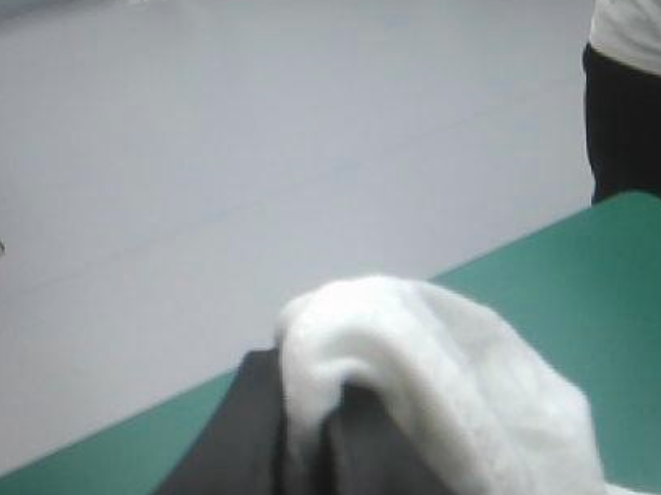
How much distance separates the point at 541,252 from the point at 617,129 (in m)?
0.54

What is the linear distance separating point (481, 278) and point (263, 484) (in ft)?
3.03

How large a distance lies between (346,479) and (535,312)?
871mm

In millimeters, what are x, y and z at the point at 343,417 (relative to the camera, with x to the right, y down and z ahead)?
(1, 20, 95)

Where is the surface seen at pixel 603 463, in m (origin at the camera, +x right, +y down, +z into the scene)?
(0.242, 0.192, 0.747)

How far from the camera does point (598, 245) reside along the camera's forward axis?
1.01 m

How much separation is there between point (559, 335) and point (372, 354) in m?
0.82

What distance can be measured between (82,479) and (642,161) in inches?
43.13

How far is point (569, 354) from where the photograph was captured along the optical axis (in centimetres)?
86.4

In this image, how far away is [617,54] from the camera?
131.9 cm

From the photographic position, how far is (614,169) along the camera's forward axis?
1.50 m

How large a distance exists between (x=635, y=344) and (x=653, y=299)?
0.271 feet

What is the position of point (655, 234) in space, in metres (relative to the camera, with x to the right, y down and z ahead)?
(0.401, -0.017, 1.019)

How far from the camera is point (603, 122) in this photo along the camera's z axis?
4.789 feet

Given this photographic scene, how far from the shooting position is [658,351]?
85.2cm

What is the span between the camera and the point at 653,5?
1212 mm

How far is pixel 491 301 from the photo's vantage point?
0.95m

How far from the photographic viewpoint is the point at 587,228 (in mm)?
1045
